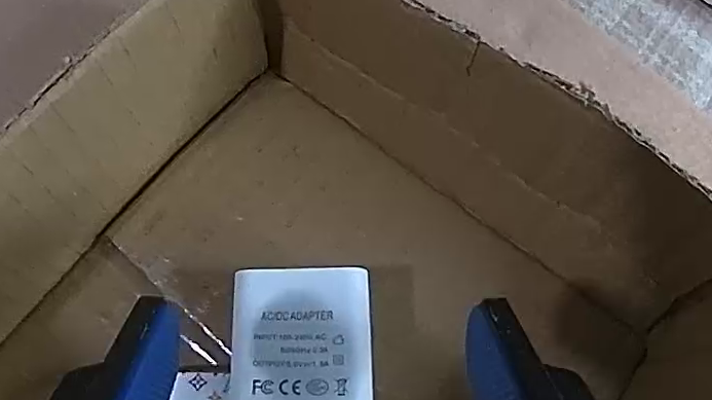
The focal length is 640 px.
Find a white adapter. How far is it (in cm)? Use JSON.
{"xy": [305, 361], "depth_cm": 14.6}
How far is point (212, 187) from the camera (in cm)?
19.4
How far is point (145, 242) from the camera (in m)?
0.188
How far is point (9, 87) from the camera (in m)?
0.224
